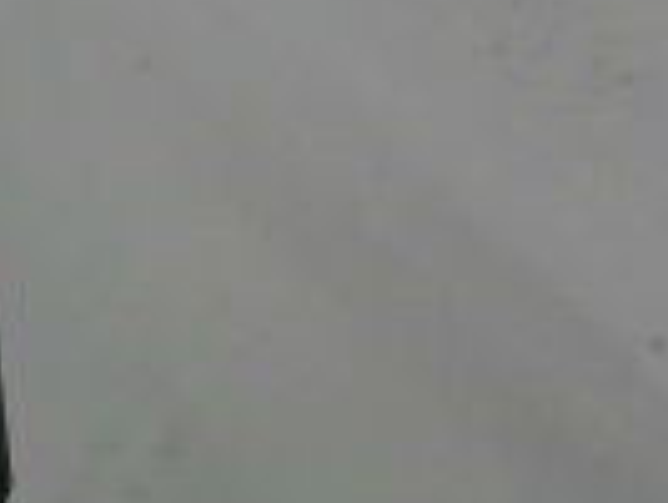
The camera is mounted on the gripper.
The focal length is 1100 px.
Input: what's the real distance pixel [454, 32] to pixel [585, 22]
Use a full sentence.
Output: Going straight from pixel [454, 32] to pixel [585, 22] covers 2.4 cm.
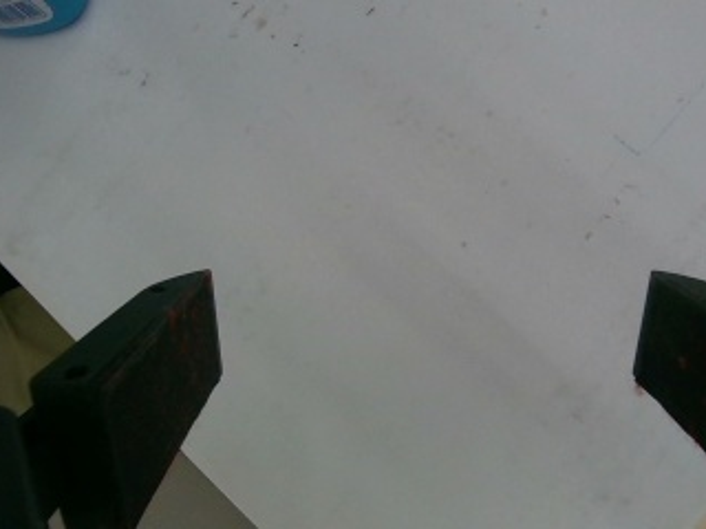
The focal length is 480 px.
Input: what's the real distance pixel [530, 69] to pixel [276, 373]
Use a full sentence.
Output: Going straight from pixel [530, 69] to pixel [276, 373] covers 16.9 cm.
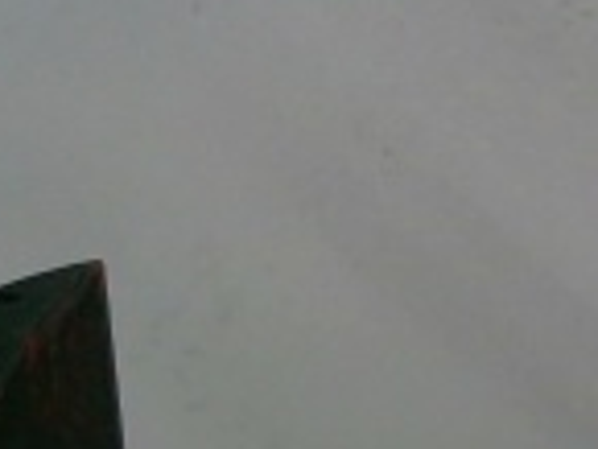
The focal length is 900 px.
Input: what's the real distance pixel [92, 389] to pixel [204, 195]
Use a full sentence.
Output: Going straight from pixel [92, 389] to pixel [204, 195] covers 11.9 cm.
